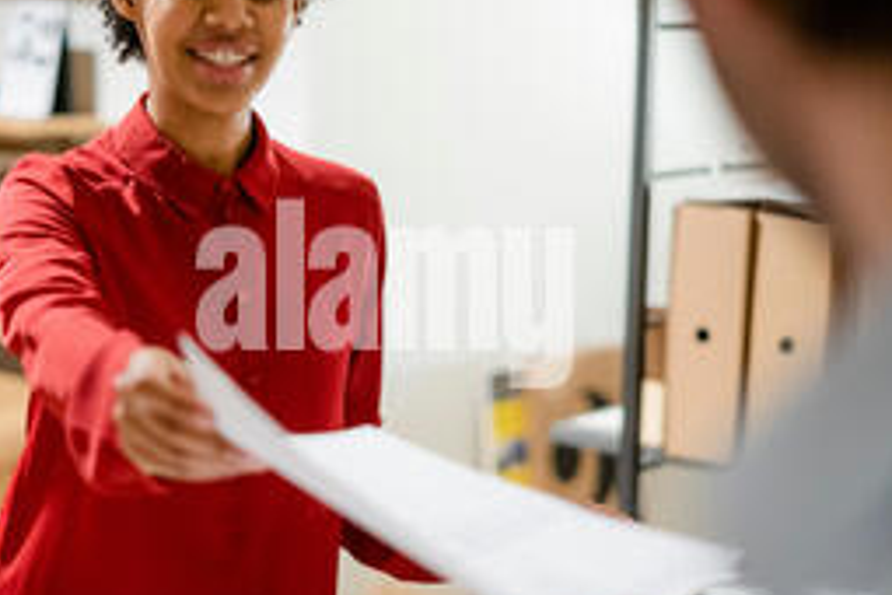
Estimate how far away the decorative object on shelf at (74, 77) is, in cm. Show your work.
Edges: (78, 47), (74, 116)
Actual span: about 14.0 cm
Span in pixels = sqrt((78 - 74)^2 + (116 - 47)^2) = 69 px
Focal length: about 1630 px
Depth = focal length * actual span / span in pixels = 1630 * 14.0 / 69 = 330.7 cm
